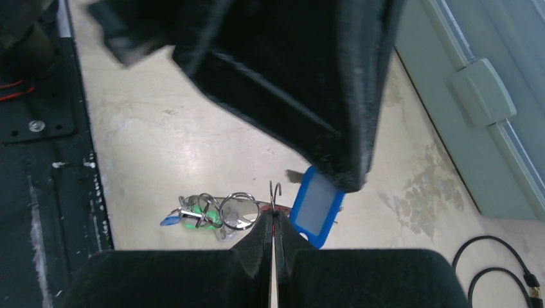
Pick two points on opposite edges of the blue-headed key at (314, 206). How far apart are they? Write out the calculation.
Physical size ≈ 2.1 cm
Opposite edges: (295, 198), (335, 216)
Size in the image = √((335 - 295)² + (216 - 198)²) = 44 px
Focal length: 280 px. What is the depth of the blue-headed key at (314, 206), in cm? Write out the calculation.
Depth = focal length · physical size / size in the image = 280 · 2.1 / 44 = 13.4 cm
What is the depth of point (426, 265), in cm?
3.6
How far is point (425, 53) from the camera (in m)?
0.461
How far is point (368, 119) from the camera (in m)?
0.090
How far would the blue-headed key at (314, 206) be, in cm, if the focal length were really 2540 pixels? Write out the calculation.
Depth = focal length · physical size / size in the image = 2540 · 2.1 / 44 = 121.2 cm
